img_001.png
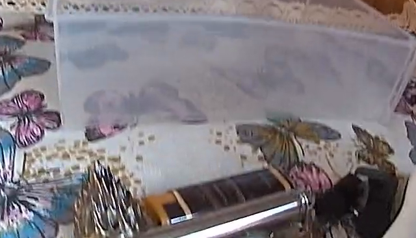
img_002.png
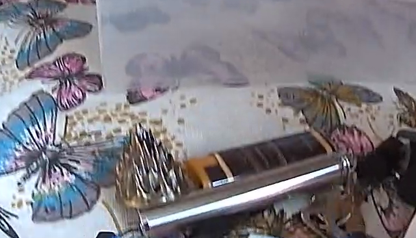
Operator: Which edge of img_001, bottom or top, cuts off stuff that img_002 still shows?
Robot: Bottom
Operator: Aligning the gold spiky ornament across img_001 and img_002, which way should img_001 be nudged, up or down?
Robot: Up
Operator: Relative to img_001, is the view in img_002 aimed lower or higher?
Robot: Lower
